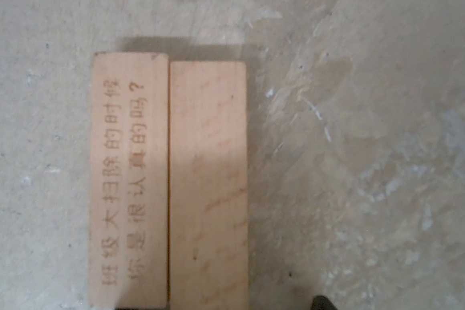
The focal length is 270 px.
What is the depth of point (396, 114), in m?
0.101
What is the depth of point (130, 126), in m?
0.086
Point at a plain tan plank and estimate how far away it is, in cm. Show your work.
Pixel: (207, 119)
Edges: (169, 189), (247, 189)
Size in the image = 247 − 169 = 78 px
True size ≈ 2.5 cm
Distance from the camera = focal length × true size / size in the image = 270 × 2.5 / 78 = 8.7 cm
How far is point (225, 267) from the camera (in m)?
0.085
